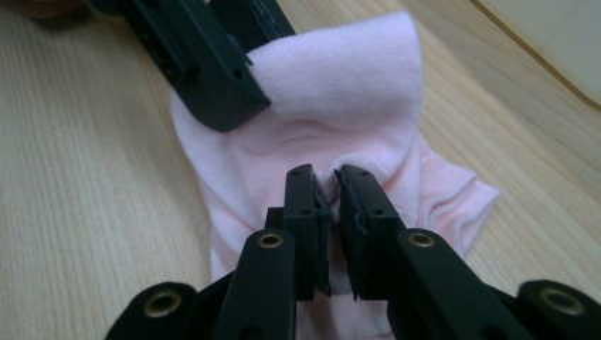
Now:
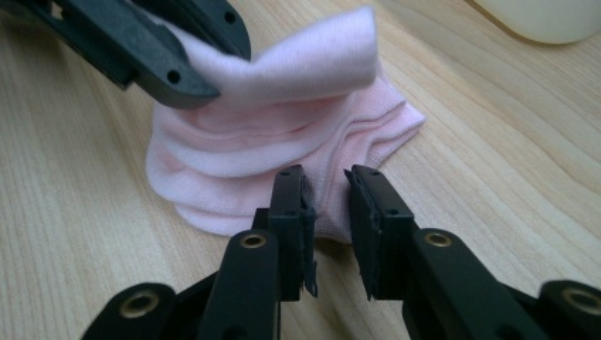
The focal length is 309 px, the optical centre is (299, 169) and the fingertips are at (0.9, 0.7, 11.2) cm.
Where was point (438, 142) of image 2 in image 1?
[521, 209]
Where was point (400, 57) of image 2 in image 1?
[476, 113]
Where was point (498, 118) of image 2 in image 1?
[578, 188]
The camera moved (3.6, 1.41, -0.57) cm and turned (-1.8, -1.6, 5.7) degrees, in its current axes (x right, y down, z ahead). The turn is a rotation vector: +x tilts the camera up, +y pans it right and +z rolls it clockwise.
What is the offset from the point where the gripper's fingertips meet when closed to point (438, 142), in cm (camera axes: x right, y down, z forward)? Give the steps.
In image 1: (521, 209)
Lens distortion: small
Without the rotation = (521, 209) rotated by (1.8, 1.6, -5.7) degrees = (536, 177)
Shift in x = 536 - 438 = 98 px
Pixels from centre = 536 - 299 = 237 px
Depth = (focal length · move right - pixels from centre · move ahead) / shift = (309 · 3.6 - 237 · (-0.57)) / 98 = (1112.4 - (-135.09)) / 98 = 1247.49 / 98 = 12.7 cm
Right of the camera = (x - centre x) · depth / focal length = (438 - 299) · 12.7 / 309 = 5.7 cm
Down from the camera = (y - centre y) · depth / focal length = (142 - 169) · 12.7 / 309 = -1.1 cm
From the fingertips = (right, down, depth) - fingertips = (5.7, -1.1, 12.7) - (0.9, 0.7, 11.2) = (4.8, -1.8, 1.5) cm
Between the fingers? no
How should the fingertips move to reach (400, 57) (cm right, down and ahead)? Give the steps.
In image 1: (476, 113)
Lens distortion: small
Without the rotation = (476, 113) rotated by (1.8, 1.6, -5.7) degrees = (482, 84)
Shift in x = 482 - 400 = 82 px
Pixels from centre = 482 - 299 = 183 px
Depth = (focal length · move right - pixels from centre · move ahead) / shift = (309 · 3.6 - 183 · (-0.57)) / 82 = (1112.4 - (-104.31)) / 82 = 1216.71 / 82 = 14.8 cm
Right of the camera = (x - centre x) · depth / focal length = (400 - 299) · 14.8 / 309 = 4.8 cm
Down from the camera = (y - centre y) · depth / focal length = (57 - 169) · 14.8 / 309 = -5.4 cm
From the fingertips = (right, down, depth) - fingertips = (4.8, -5.4, 14.8) - (0.9, 0.7, 11.2) = (3.9, -6.1, 3.6) cm
Between the fingers? no
